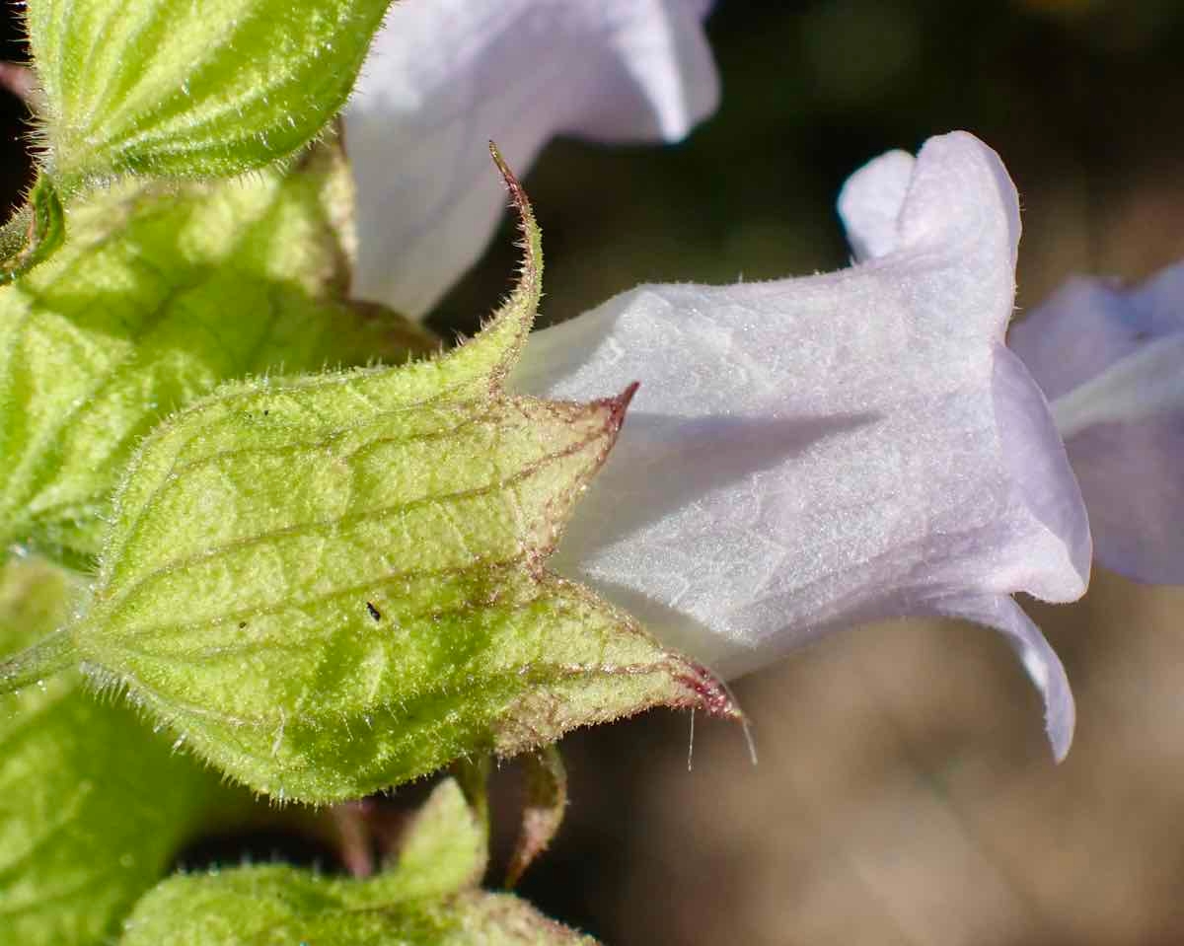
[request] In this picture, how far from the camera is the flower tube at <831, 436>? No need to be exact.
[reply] The image puts the flower tube at <831, 436> at a depth of 5 centimetres.
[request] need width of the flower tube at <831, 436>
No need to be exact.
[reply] To grasp the flower tube at <831, 436>, the gripper must open about 1 centimetre.
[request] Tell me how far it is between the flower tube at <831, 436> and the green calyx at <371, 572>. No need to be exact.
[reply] The direct distance between the flower tube at <831, 436> and the green calyx at <371, 572> works out to 1 centimetre.
